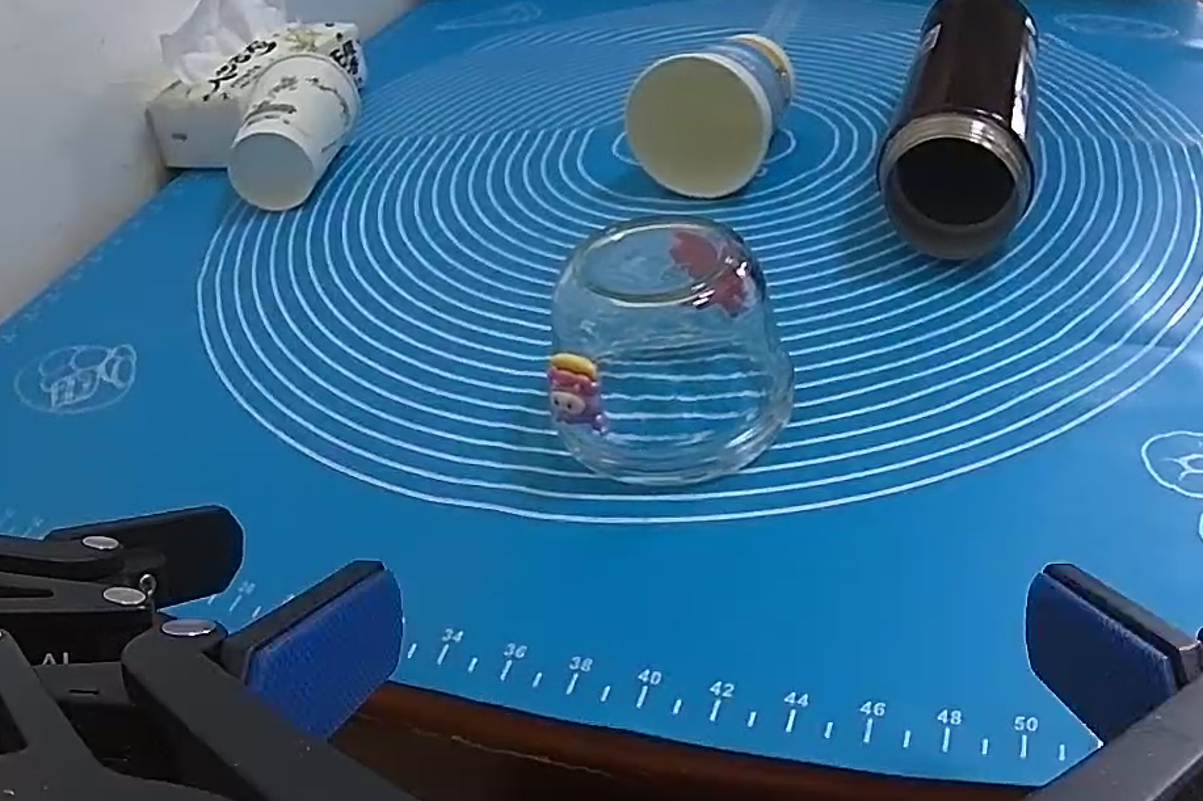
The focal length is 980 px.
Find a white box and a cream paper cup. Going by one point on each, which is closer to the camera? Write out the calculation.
White box: at (197, 119), depth ≈ 53.3 cm
Cream paper cup: at (701, 113), depth ≈ 44.2 cm
Depths: 44.2 < 53.3
Answer: cream paper cup
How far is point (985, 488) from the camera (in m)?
0.29
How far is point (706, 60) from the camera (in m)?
0.43
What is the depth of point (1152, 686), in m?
0.10
